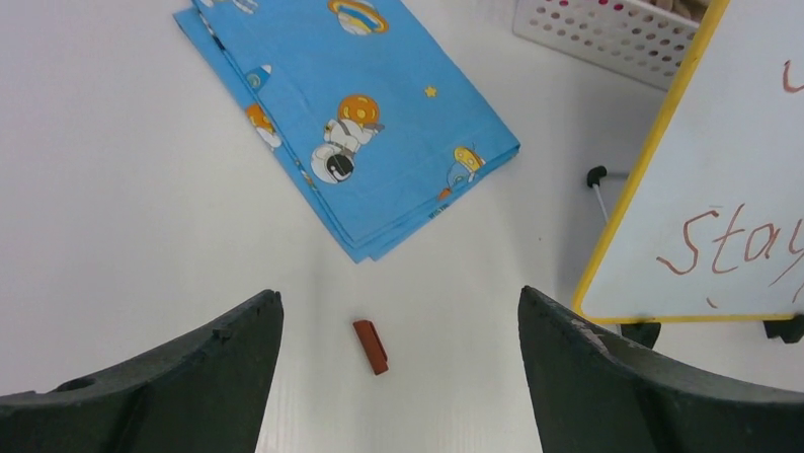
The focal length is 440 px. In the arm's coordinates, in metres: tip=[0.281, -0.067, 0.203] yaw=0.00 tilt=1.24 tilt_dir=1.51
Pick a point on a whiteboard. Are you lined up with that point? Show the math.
Whiteboard: at (711, 250)
Spot straight below the gripper: (358, 358)
Error right in the image ≈ 0.240 m
Error up in the image ≈ 0.065 m
Image right, in the arm's axes = (cos(yaw), sin(yaw)) = (cos(0.00), sin(0.00)) = (1.000, 0.000)
Image up, in the arm's axes = (-sin(yaw), cos(yaw)) = (0.000, 1.000)
Move = error right * image right + error up * image up = 0.240 * (1.000, 0.000) + 0.065 * (0.000, 1.000) = (0.240, 0.065) m
Goal = tip + move = (0.281, -0.067) + (0.240, 0.065) = (0.521, -0.002) m
Length of the move = sqrt(0.240^2 + 0.065^2) = 0.249 m
Lined up (within 0.02 m)? 0.249 >= 0.02, so no
